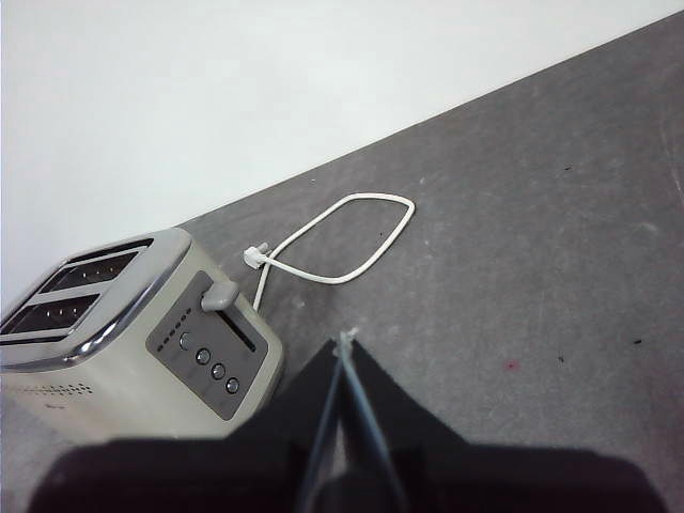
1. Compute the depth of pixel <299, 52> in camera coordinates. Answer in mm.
about 750 mm
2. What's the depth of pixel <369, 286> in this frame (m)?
about 0.535 m
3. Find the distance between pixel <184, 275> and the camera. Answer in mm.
about 393 mm
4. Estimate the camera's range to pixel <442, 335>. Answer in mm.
about 431 mm
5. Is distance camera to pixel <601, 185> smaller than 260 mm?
nope
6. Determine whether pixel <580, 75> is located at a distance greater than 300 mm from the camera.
yep
